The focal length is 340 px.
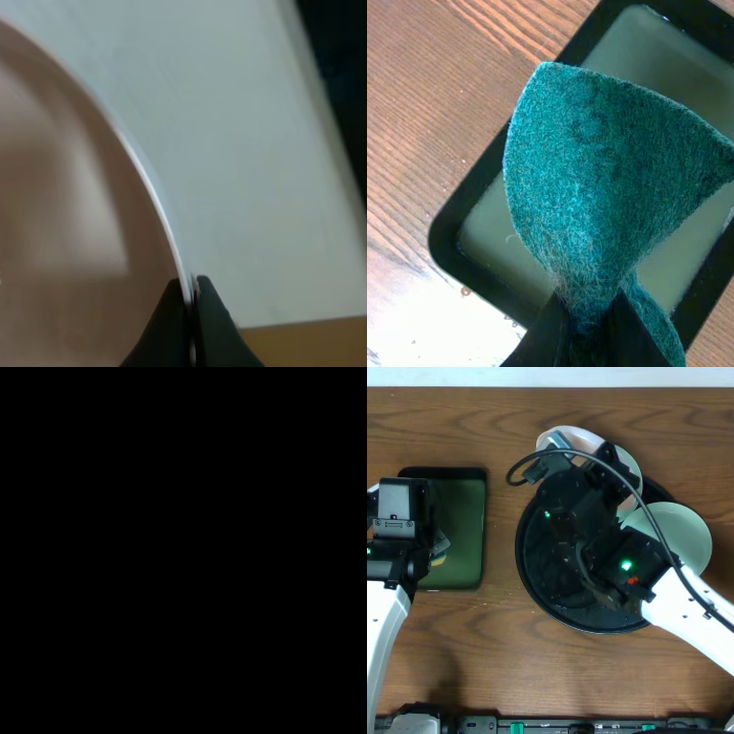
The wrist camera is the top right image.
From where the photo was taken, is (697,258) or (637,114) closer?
(637,114)

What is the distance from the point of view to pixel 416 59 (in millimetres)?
288

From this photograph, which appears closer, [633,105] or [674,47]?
[633,105]

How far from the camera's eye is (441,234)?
0.862ft

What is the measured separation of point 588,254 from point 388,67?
0.28 metres

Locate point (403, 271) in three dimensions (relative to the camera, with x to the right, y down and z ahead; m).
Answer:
(-0.109, 0.066, 0.267)

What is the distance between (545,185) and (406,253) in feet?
0.72

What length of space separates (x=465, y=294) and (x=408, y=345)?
0.177 feet

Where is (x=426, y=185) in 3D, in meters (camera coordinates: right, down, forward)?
(-0.095, 0.001, 0.275)

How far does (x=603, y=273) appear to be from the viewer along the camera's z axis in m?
0.07

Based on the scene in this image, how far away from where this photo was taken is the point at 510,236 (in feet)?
0.87

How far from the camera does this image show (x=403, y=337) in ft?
0.86

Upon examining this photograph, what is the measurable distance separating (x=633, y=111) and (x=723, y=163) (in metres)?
0.03

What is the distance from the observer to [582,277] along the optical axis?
7.6 centimetres

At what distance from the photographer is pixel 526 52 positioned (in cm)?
28.5

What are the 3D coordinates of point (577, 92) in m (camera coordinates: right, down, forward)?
(0.007, -0.024, 0.089)

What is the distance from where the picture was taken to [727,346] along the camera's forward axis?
24.8 cm

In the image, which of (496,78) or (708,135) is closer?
(708,135)

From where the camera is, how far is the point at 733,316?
251 mm

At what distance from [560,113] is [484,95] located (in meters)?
0.21

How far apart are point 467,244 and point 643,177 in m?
0.21
